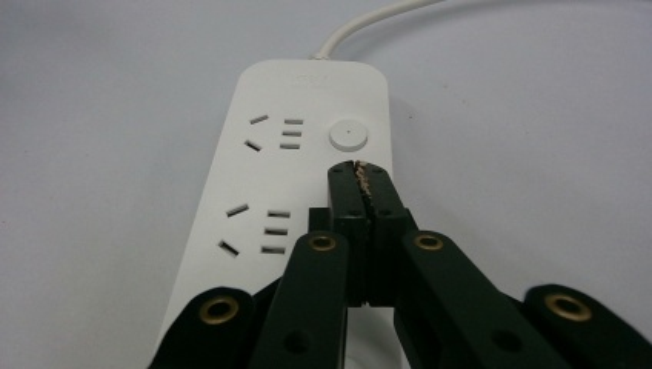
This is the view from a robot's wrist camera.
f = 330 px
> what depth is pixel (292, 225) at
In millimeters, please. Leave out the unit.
106
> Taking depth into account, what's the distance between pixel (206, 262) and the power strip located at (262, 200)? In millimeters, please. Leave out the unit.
26
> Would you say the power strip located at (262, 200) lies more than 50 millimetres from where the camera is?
yes
